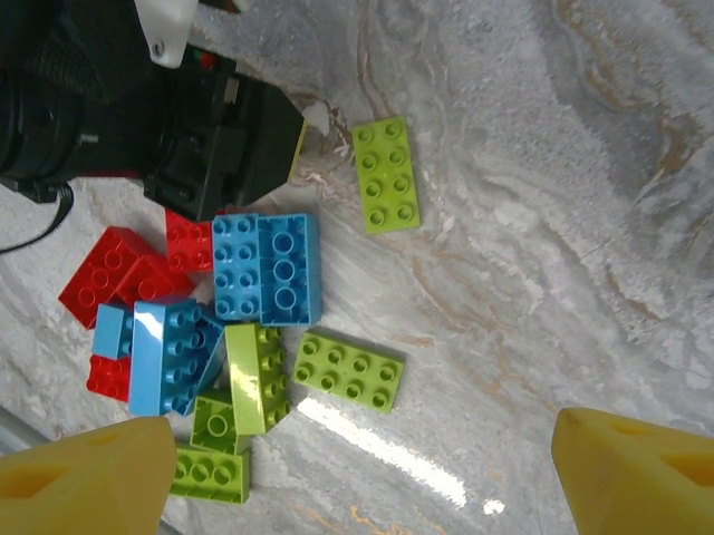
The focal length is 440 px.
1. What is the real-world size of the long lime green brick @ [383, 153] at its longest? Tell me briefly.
close to 6.3 centimetres
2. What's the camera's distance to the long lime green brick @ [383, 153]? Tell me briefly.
25.1 centimetres.
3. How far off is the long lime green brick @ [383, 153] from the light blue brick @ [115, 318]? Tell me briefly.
Best guess: 19.2 centimetres.
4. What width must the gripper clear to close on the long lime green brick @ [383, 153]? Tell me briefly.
I'd put it at 3.1 centimetres.
